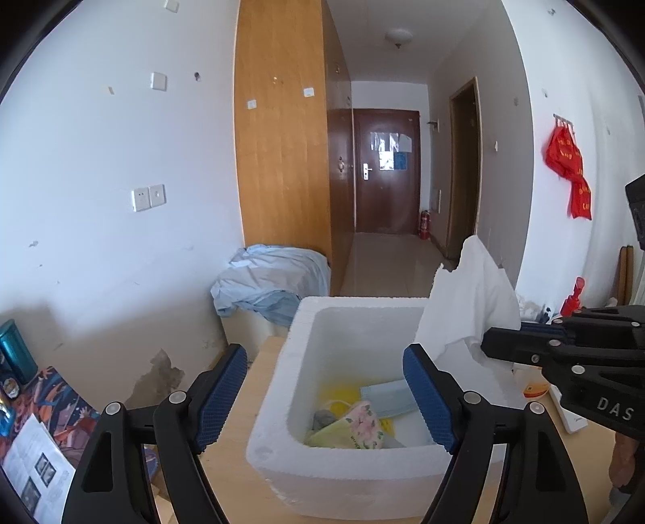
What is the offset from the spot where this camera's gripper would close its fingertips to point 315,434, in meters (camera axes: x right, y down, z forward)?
(-0.007, 0.090, 0.044)

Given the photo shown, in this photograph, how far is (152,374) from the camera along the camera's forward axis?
80.6 cm

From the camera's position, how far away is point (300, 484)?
0.10 m

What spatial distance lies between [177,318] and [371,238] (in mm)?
3192

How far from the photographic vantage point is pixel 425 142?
319.3 centimetres

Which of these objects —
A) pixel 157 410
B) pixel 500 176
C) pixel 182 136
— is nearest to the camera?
pixel 157 410

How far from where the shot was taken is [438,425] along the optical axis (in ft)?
0.23

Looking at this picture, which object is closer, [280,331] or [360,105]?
[280,331]

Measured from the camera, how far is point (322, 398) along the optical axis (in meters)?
0.26

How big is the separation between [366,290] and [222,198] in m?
1.45

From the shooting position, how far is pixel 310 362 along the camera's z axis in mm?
197

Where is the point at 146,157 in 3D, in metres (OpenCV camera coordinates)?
(-0.701, -0.488, 0.705)

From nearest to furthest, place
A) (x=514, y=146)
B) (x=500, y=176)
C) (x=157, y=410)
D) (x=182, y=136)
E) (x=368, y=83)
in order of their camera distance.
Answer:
(x=157, y=410), (x=182, y=136), (x=514, y=146), (x=500, y=176), (x=368, y=83)

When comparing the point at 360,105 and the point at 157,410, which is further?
the point at 360,105

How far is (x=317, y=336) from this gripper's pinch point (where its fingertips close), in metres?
0.10

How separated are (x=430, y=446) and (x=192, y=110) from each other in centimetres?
141.0

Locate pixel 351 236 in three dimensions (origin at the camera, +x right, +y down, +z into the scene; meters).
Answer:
(0.348, -0.562, 3.134)

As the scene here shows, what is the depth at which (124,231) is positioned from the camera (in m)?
0.67

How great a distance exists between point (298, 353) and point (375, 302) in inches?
3.95

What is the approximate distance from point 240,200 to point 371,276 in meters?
1.48

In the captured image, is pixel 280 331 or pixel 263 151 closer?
pixel 280 331

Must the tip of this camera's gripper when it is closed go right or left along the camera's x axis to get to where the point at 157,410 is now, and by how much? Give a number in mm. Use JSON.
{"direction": "left", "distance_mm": 57}

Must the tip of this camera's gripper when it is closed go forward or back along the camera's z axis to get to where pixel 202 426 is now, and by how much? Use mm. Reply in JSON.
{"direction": "back", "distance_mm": 67}

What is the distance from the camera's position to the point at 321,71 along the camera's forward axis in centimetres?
107.3

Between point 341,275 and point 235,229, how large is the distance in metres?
1.03

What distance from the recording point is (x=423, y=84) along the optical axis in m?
2.76

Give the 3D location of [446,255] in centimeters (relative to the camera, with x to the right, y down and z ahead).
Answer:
(152.7, -31.2, 281.7)
